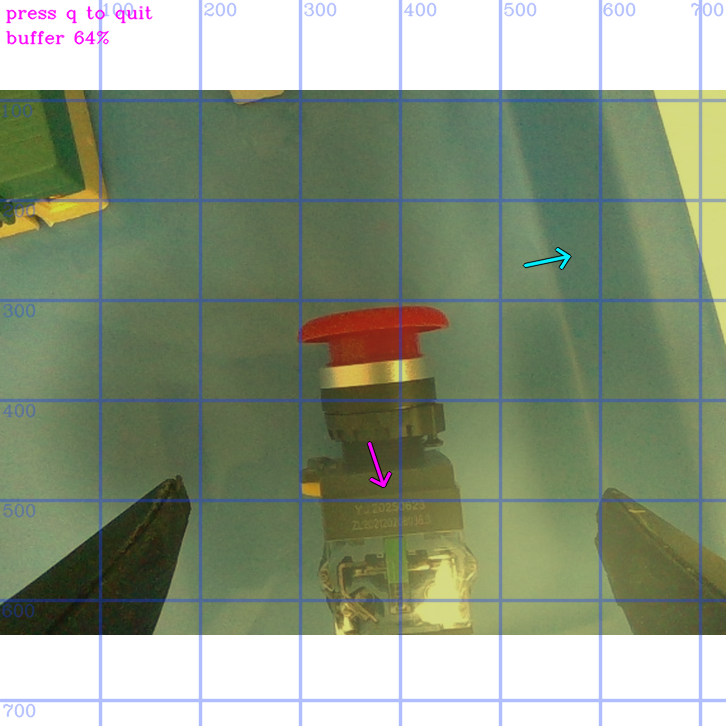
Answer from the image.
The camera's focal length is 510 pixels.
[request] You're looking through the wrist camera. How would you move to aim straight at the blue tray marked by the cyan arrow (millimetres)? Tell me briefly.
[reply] It needs 54 millimetres to the right and 29 millimetres up.
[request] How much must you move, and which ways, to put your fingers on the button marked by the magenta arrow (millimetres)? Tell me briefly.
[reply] 1 millimetre to the right, 8 millimetres down and 8 millimetres forward to get there.
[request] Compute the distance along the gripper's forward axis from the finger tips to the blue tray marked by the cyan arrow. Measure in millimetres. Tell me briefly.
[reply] Roughly 58 millimetres ahead of the tips.
